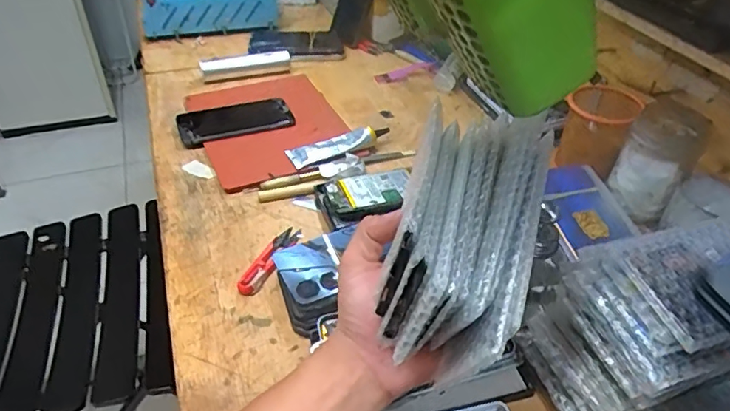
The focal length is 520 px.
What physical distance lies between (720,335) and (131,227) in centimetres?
85.6

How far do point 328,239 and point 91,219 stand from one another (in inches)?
21.48

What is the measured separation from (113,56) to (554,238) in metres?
2.093

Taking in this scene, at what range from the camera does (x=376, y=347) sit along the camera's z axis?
0.353 meters

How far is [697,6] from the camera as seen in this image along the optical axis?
509 mm

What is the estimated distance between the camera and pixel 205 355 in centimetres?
45.6

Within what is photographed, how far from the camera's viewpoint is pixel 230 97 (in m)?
0.767

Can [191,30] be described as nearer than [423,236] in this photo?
No

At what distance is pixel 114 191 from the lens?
160.2 cm

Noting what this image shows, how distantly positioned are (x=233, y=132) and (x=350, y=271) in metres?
0.400

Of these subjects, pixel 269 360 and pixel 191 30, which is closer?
pixel 269 360

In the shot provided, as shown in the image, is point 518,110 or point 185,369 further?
point 185,369

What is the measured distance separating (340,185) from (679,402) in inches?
15.03

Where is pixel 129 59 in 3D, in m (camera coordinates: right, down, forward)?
(-0.890, -0.552, 1.983)

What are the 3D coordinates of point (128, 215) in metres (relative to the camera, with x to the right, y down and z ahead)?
(-0.414, 0.017, 0.917)

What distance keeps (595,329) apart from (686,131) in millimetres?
311

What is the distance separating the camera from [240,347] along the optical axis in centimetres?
46.4

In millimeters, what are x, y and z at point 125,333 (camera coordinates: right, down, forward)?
(-481, 256, 1055)

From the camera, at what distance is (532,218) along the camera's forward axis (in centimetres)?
33.2

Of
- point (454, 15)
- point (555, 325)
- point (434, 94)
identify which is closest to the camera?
point (454, 15)

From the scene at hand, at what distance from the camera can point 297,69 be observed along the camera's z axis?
0.853m

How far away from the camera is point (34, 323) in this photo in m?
0.967

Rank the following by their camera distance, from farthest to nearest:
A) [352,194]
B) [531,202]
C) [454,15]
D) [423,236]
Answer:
[352,194]
[531,202]
[423,236]
[454,15]
